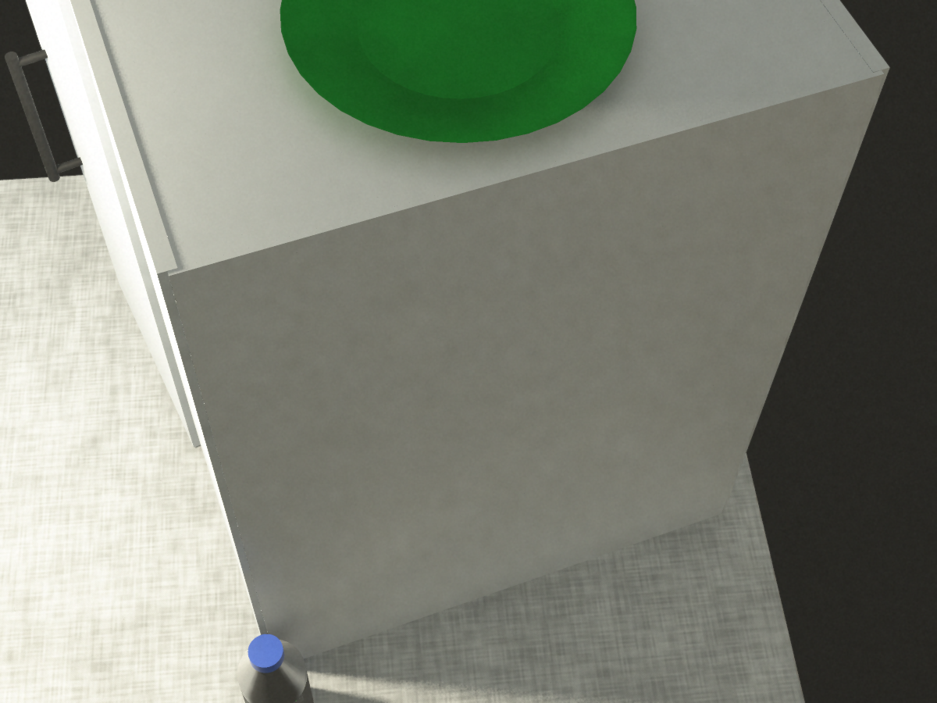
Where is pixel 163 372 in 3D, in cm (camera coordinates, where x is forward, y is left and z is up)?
(145.9, 32.0, -2.2)

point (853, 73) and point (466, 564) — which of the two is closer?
point (853, 73)

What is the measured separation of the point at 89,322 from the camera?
1566 millimetres

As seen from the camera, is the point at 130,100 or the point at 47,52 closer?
the point at 130,100

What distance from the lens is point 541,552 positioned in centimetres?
135.6

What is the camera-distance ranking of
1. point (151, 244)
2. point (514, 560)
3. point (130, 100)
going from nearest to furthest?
point (151, 244)
point (130, 100)
point (514, 560)

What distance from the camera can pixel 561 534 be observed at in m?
1.338

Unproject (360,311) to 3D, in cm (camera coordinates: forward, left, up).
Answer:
(91.4, 7.1, 2.6)

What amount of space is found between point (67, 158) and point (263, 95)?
2.058 meters

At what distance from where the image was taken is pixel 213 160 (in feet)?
2.832

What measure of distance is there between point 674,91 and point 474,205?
15.5 cm

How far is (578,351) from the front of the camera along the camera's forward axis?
1.063 meters

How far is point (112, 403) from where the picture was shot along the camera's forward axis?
4.950 ft

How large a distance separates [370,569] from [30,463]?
1.449 ft

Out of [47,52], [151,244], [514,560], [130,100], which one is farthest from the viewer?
[514,560]

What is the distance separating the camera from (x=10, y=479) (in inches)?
57.32

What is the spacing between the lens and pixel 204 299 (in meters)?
0.844

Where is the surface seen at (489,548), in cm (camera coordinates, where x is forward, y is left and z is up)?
(130.3, -2.0, -18.5)

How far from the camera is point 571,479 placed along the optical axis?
4.083 ft

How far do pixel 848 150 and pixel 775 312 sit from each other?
7.56 inches

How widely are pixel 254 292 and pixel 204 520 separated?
0.630m

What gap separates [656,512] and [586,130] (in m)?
0.591

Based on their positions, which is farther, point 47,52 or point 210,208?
point 47,52
